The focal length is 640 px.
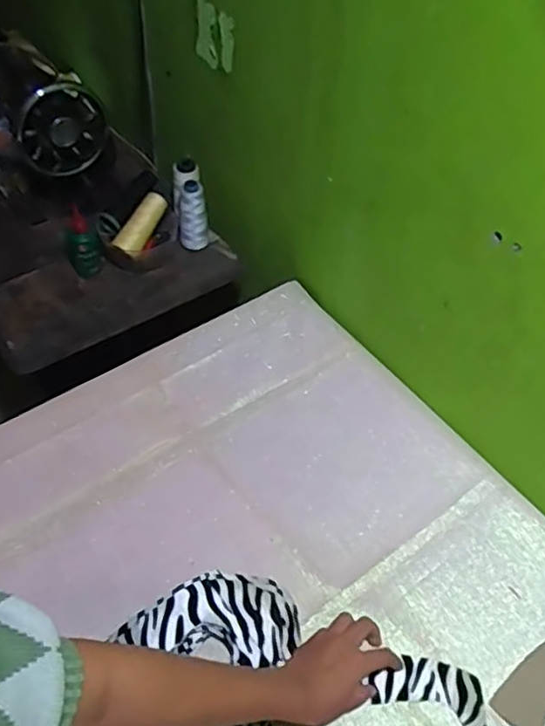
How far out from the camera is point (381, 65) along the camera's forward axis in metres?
0.711

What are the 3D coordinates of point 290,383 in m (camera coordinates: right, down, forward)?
(0.026, 0.030, 0.901)

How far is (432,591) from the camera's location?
2.321 ft

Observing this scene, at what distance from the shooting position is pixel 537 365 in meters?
0.694

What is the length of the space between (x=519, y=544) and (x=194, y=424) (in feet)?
1.408

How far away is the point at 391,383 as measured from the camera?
908 millimetres

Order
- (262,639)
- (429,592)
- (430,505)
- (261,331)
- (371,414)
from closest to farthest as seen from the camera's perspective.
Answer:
(262,639)
(429,592)
(430,505)
(371,414)
(261,331)

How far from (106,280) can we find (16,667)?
2.520 ft

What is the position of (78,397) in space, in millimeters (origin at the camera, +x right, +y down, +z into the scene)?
(-258, 46, 852)

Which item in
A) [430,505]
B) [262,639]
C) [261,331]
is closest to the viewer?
[262,639]

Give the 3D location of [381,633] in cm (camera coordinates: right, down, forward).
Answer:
(11.2, 27.7, 63.9)

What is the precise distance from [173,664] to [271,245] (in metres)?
0.765

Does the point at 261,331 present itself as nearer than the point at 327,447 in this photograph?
No

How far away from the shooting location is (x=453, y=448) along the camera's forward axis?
2.787ft

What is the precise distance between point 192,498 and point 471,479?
0.356 m

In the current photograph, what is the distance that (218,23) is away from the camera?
2.988 ft

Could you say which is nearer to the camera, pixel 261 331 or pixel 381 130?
pixel 381 130

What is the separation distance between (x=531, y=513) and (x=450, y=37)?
0.543 meters

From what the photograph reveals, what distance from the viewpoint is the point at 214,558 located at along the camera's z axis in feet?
2.363

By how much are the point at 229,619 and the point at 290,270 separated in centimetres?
57.4

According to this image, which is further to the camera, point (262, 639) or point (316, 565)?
point (316, 565)

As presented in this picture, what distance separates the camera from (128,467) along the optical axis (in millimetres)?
790

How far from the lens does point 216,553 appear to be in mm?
724
